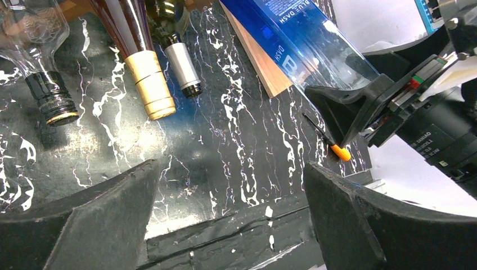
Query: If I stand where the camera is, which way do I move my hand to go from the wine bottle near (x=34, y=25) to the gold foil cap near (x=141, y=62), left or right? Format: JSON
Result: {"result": "right"}
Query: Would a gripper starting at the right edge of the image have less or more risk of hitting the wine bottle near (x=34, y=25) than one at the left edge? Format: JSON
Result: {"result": "less"}
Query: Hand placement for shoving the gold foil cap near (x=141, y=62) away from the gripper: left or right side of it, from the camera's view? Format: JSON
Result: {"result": "right"}
